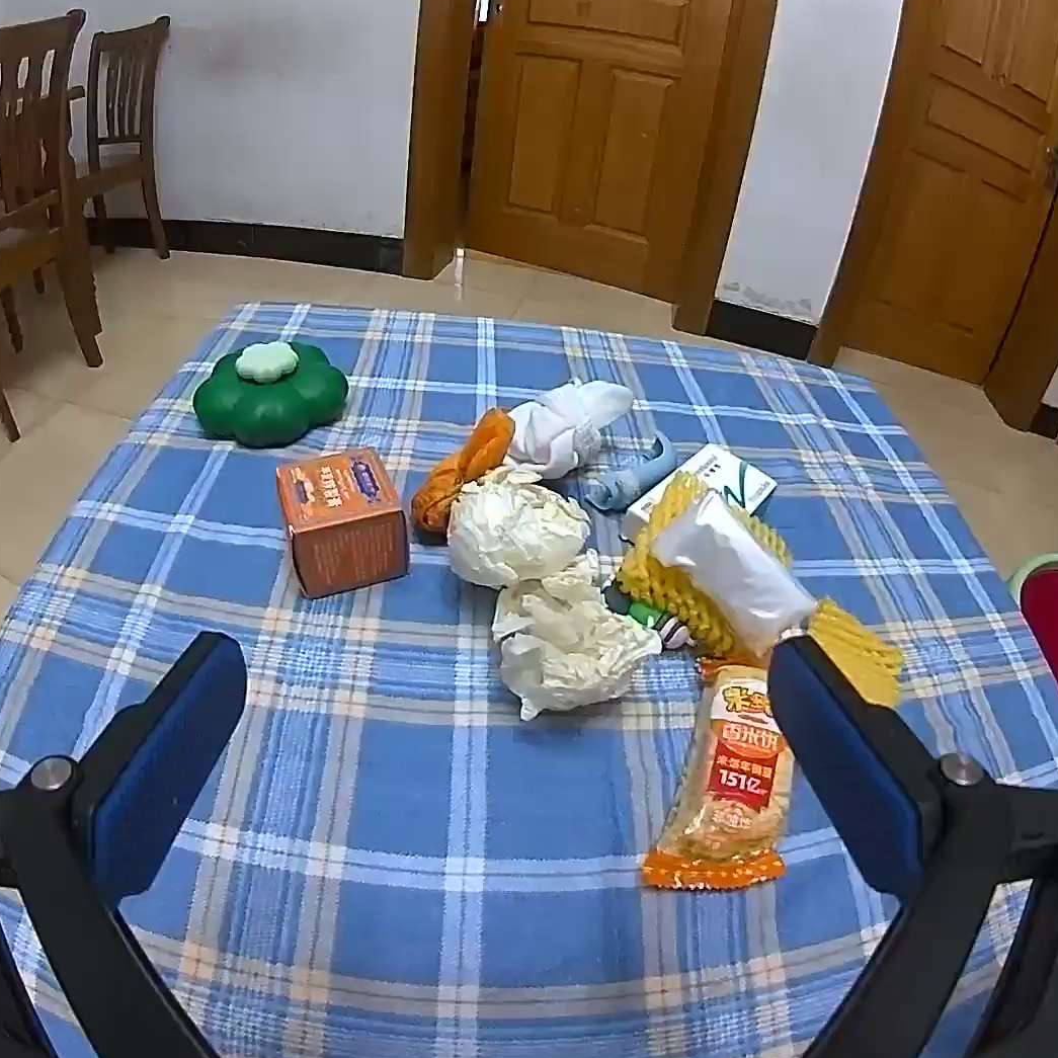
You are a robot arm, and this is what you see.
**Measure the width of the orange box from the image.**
1.9 in.

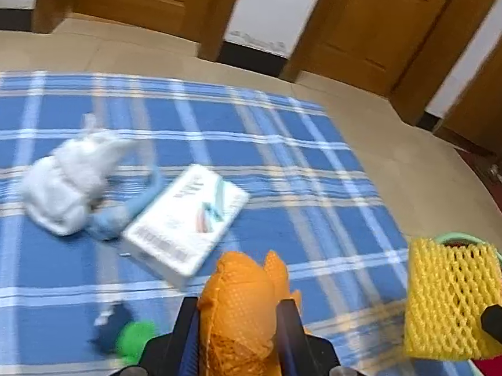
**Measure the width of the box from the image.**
2.0 in.

